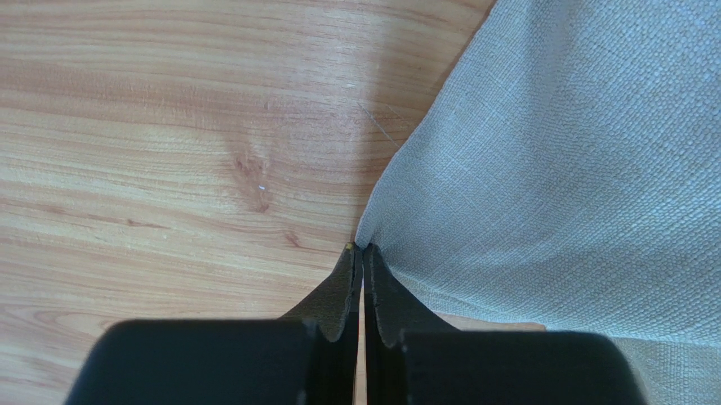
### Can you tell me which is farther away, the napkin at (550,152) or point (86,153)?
point (86,153)

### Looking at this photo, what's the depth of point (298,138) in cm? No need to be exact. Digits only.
13

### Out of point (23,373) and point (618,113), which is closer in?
point (618,113)

